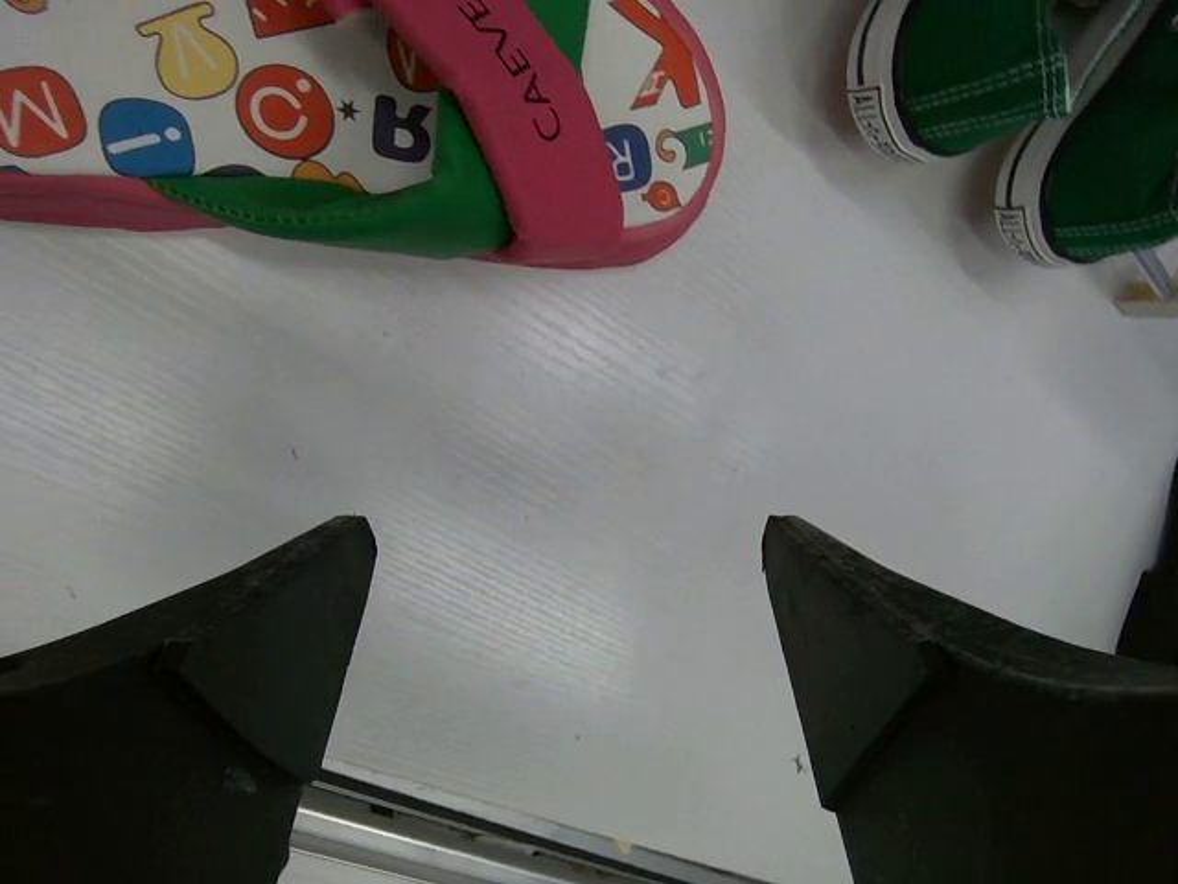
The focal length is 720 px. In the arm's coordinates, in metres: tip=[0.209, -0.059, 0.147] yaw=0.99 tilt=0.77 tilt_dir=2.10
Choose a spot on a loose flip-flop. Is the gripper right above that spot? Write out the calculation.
Loose flip-flop: pixel (554, 150)
Where the gripper would land: (434, 423)
Error right in the image ≈ 0.021 m
Error up in the image ≈ 0.086 m
Image right, in the arm's axes = (cos(yaw), sin(yaw)) = (cos(0.99), sin(0.99)) = (0.549, 0.836)
Image up, in the arm's axes = (-sin(yaw), cos(yaw)) = (-0.836, 0.549)
Move = error right * image right + error up * image up = 0.021 * (0.549, 0.836) + 0.086 * (-0.836, 0.549) = (-0.060, 0.065) m
Goal = tip + move = (0.209, -0.059) + (-0.060, 0.065) = (0.149, 0.006) m
Length of the move = sqrt((-0.060)^2 + 0.065^2) = 0.088 m
Lined up (within 0.02 m)? 0.088 >= 0.02, so no
